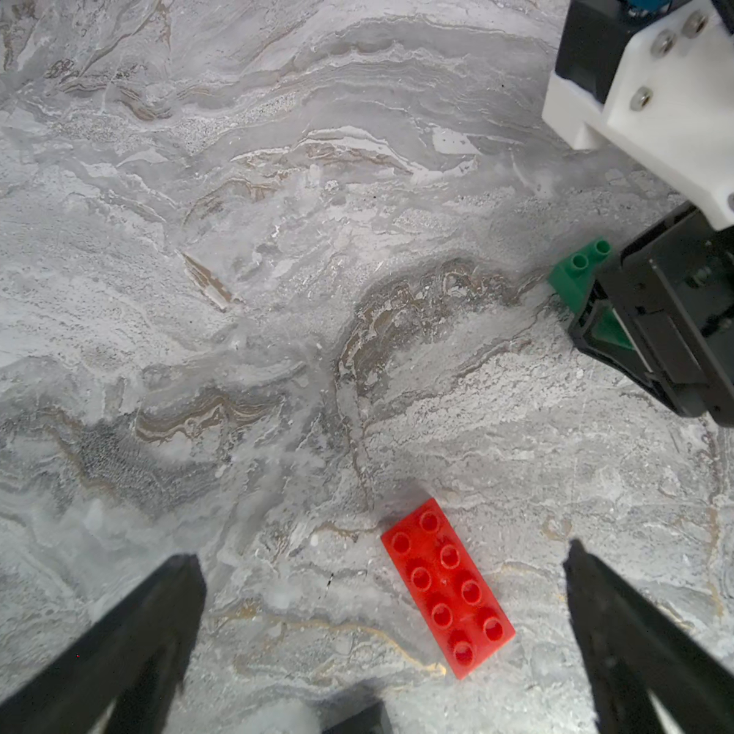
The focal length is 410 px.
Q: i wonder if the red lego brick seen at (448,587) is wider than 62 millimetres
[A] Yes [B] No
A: B
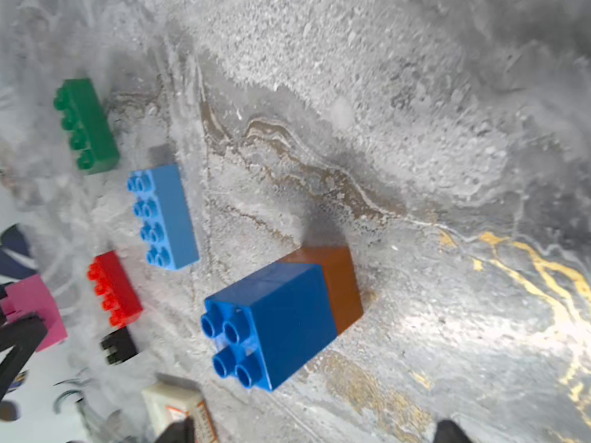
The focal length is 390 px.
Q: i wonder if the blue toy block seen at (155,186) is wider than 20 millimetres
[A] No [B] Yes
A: B
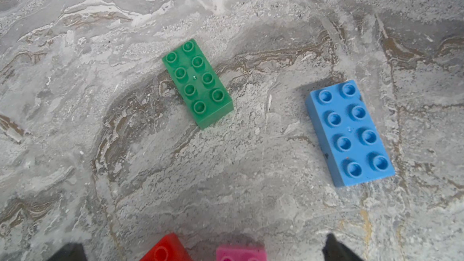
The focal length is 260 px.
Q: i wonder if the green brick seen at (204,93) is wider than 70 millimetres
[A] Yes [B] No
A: B
